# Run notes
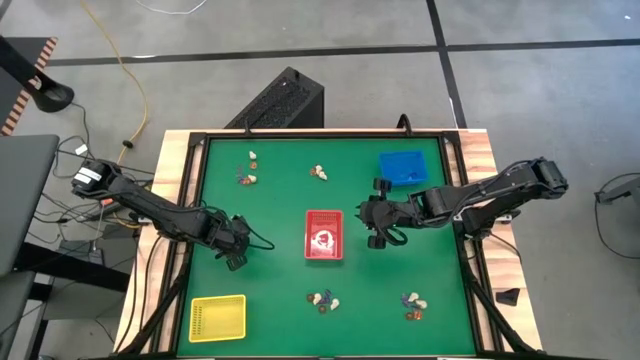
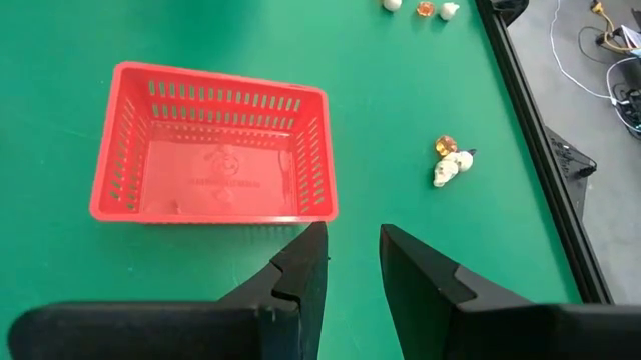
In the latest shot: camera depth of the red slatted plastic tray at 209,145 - 11.0 inches.
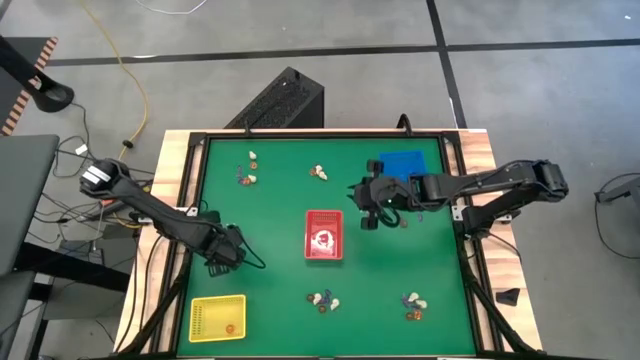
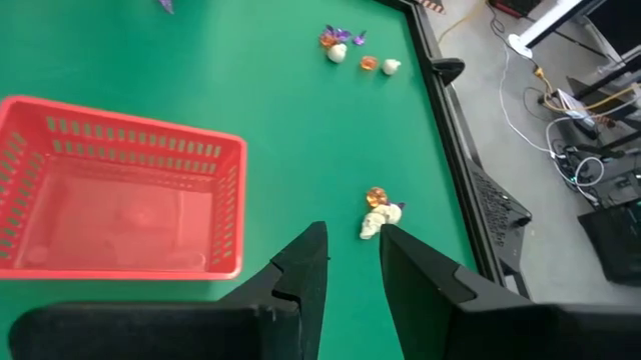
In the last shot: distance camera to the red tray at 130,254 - 9.7 inches.
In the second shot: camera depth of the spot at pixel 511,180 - 15.6 inches.
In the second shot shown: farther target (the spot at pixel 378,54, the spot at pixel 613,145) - The spot at pixel 613,145.
